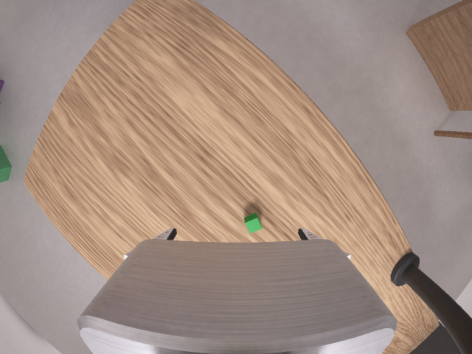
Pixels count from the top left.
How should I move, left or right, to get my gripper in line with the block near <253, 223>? right
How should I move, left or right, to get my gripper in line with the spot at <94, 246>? left
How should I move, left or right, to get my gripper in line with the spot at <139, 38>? left
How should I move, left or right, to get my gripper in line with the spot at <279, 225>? right
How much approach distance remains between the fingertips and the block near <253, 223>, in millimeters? 135 mm
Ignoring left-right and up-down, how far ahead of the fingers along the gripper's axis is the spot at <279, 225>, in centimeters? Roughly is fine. 16 cm
